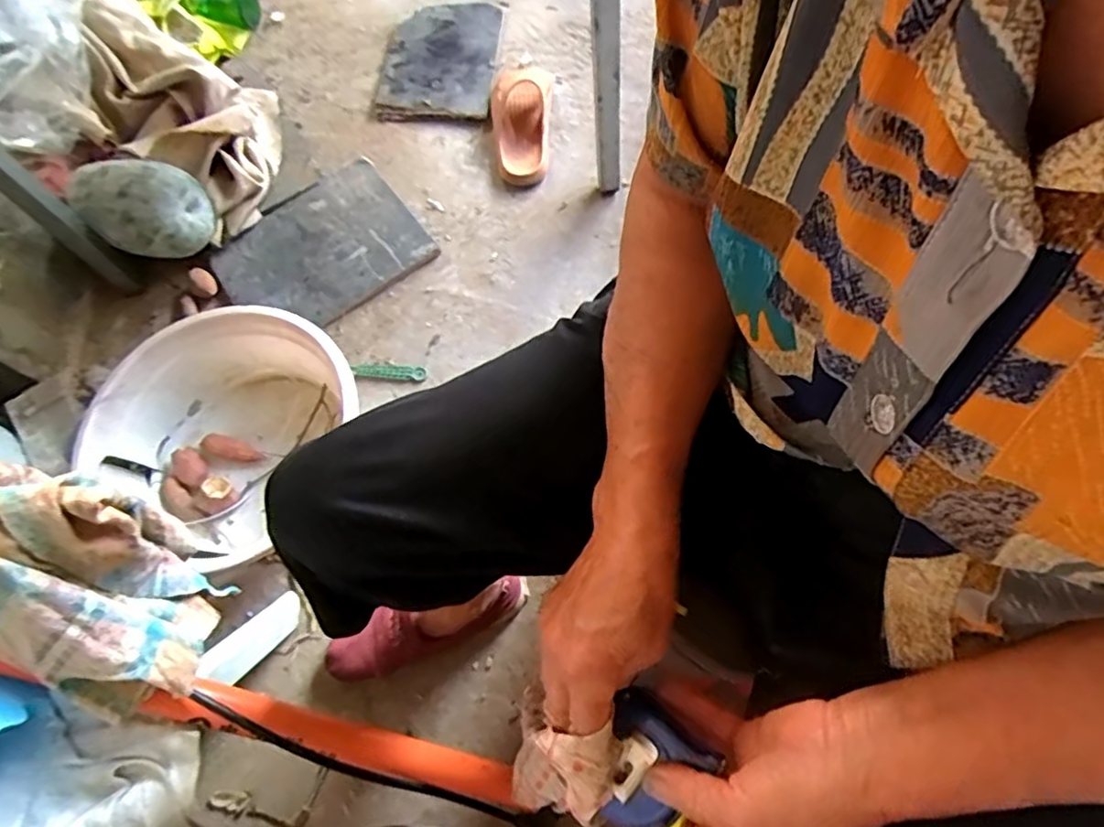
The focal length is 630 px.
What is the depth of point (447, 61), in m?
1.09
